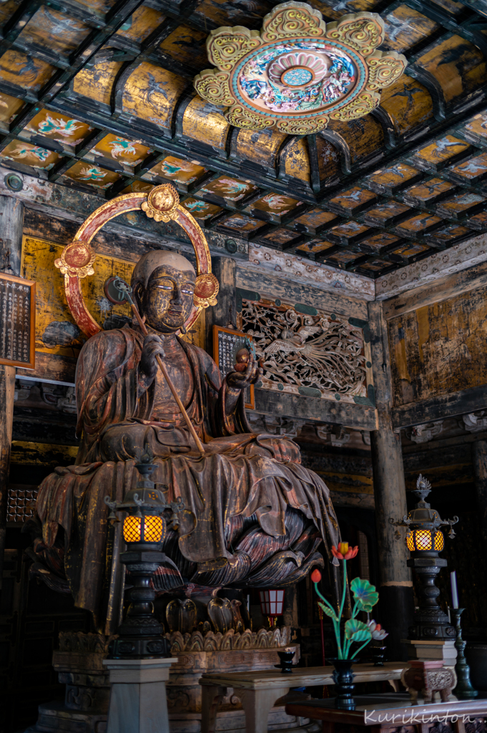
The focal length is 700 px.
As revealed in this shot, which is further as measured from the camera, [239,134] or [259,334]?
[259,334]

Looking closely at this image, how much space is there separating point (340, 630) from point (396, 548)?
354 cm

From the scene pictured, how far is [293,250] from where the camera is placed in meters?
6.93

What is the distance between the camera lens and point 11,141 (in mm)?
5234

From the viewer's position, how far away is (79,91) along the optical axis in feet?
15.9

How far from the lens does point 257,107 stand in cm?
492

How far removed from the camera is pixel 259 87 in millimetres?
4734

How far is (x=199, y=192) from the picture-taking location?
236 inches

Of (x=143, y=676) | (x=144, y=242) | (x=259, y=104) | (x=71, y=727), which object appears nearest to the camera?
(x=143, y=676)

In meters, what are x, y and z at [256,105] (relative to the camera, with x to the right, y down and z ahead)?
(0.09, -1.82, 4.91)

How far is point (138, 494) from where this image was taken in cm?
339

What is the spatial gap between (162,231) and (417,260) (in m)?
2.64

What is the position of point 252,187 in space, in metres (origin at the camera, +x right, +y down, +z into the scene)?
(0.07, -1.51, 5.91)

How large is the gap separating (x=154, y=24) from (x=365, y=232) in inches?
119

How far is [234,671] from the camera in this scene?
4180mm

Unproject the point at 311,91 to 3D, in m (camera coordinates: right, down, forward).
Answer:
(0.46, -1.87, 4.77)

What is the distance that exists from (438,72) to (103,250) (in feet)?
9.70

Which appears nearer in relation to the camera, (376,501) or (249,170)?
(249,170)

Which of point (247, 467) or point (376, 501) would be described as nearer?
point (247, 467)

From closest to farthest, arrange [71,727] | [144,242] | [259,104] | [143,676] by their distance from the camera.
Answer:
[143,676] < [71,727] < [259,104] < [144,242]

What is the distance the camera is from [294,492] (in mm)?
4543

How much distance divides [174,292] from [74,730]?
302 centimetres

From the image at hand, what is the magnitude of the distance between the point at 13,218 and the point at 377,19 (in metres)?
3.01
